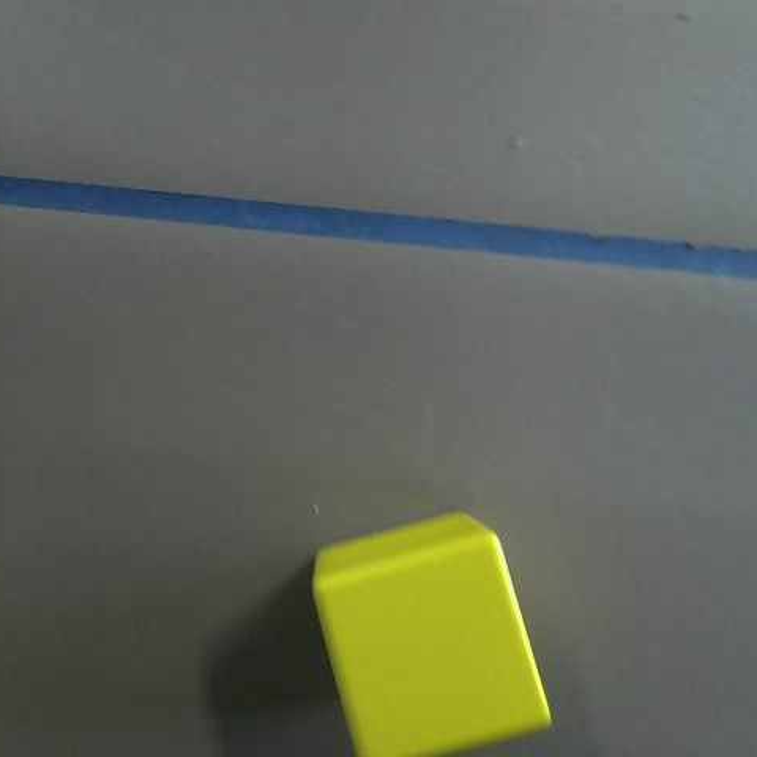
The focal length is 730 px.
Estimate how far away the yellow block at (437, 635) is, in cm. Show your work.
Real size ≈ 4.9 cm
Edge pixels: (333, 664), (519, 614)
Size in pixels = √((519 − 333)² + (664 − 614)²) = 193 px
Distance = focal length × real size / size in pixels = 730 × 4.9 / 193 = 18.5 cm
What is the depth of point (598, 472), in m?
0.234
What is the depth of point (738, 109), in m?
0.240
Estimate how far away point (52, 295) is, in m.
0.243
